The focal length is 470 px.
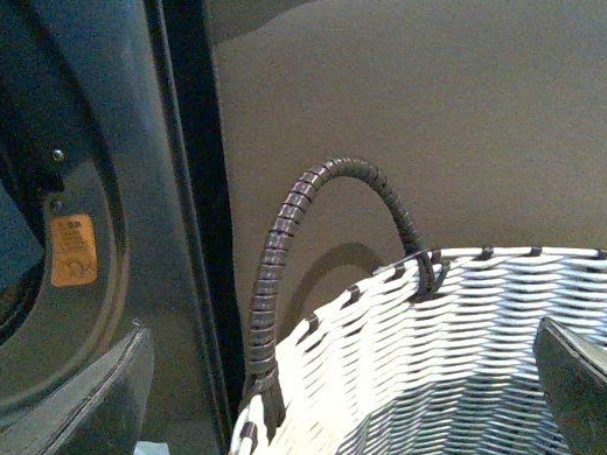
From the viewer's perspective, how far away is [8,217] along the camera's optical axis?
294mm

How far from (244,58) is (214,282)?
0.180 metres

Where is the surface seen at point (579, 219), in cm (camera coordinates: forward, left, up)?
(33.4, -19.7, 0.5)

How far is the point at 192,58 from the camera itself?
0.296 m

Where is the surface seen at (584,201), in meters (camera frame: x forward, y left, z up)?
(0.326, -0.196, 0.018)

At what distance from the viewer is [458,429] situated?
38.5 cm

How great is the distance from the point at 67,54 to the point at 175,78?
6.4 cm

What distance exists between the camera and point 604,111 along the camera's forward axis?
0.972 feet

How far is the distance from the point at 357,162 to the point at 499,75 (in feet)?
0.398

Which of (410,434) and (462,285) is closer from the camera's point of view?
(462,285)

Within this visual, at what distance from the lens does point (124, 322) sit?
1.220ft

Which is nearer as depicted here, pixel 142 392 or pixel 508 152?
pixel 142 392

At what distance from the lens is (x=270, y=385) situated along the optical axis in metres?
0.199

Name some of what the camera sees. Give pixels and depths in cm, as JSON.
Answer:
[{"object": "white woven basket", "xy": [480, 316], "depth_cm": 32.5}, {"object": "machine", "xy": [96, 119], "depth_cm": 29.0}]

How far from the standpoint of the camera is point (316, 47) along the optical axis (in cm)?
28.4

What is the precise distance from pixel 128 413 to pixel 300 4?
253mm

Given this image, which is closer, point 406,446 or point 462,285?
point 462,285

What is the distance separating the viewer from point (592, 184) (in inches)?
12.62
